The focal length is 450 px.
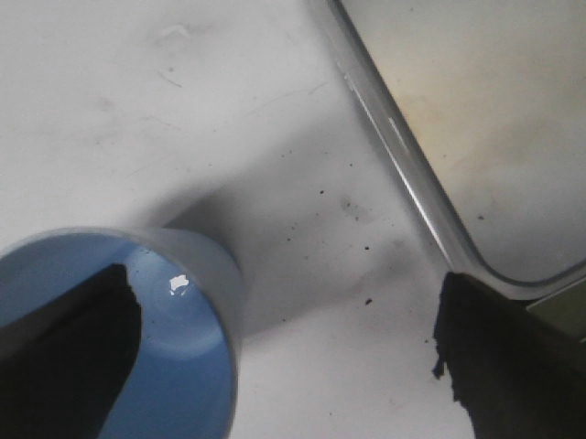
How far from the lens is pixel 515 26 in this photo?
0.502 feet

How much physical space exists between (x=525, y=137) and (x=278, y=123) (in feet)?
0.306

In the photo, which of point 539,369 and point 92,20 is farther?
point 92,20

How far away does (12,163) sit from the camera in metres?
0.195

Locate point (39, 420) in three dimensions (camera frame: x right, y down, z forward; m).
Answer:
(-0.039, 0.034, 0.070)

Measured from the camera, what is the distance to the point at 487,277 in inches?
6.11

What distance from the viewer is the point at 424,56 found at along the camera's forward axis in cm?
15.3

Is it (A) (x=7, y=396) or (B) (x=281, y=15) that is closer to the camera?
(A) (x=7, y=396)

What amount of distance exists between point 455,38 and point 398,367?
131mm

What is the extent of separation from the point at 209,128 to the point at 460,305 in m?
0.131

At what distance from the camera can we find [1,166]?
0.195 m

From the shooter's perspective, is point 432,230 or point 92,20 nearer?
point 432,230

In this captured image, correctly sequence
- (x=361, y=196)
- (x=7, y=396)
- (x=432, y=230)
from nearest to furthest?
(x=7, y=396)
(x=432, y=230)
(x=361, y=196)

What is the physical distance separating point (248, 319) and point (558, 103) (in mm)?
143

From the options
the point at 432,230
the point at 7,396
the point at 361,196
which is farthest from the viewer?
the point at 361,196

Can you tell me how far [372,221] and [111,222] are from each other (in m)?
0.111

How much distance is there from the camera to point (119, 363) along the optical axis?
0.095 meters

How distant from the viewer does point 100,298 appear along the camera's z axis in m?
0.087

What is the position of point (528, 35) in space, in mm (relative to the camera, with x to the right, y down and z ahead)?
(79, -55, 153)

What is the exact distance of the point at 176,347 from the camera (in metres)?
0.189

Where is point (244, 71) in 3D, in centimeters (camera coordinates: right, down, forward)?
(-2.1, -5.4, 19.1)

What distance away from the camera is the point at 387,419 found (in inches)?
7.52

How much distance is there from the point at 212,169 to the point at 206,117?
2.2cm
